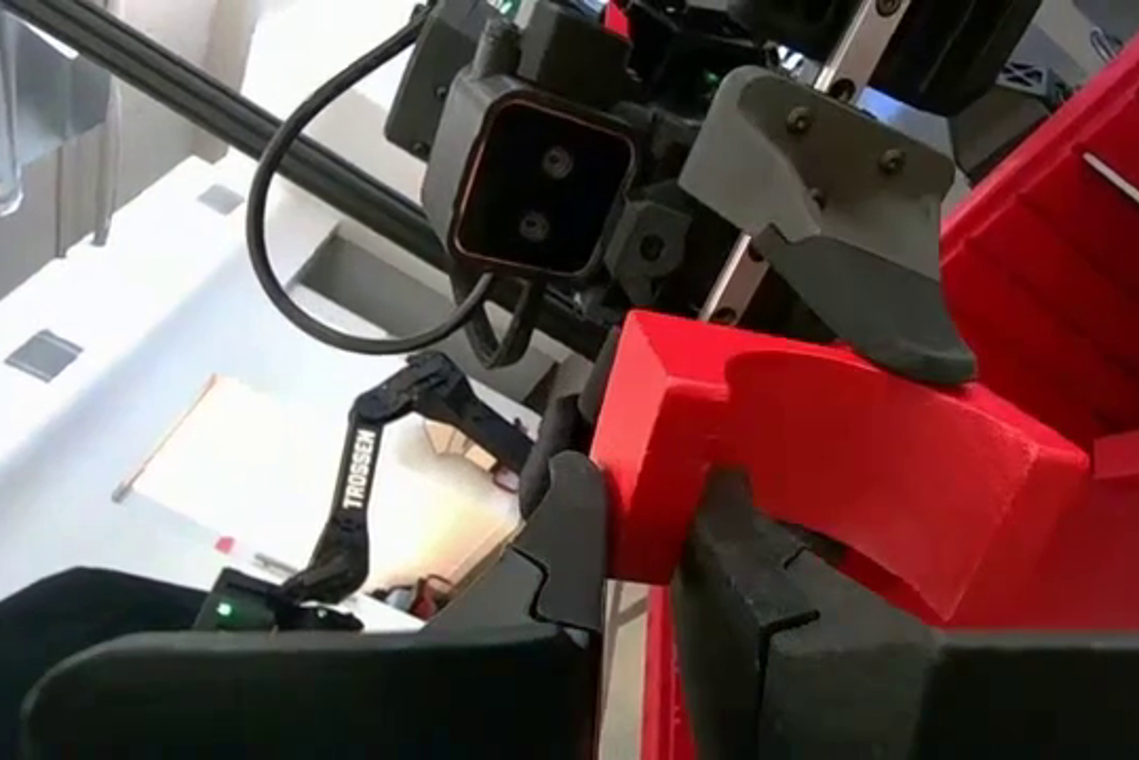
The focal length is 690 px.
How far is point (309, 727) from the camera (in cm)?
3.5
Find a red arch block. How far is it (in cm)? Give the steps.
Position in the image: (910, 467)
Edges: (595, 438), (1053, 523)
Size in pixels = sqrt((1053 - 595)^2 + (523 - 438)^2) = 466 px
True size ≈ 7.3 cm
Depth = focal length * true size / size in pixels = 690 * 7.3 / 466 = 10.8 cm
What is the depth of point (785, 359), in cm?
11.0
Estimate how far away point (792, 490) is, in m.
0.12
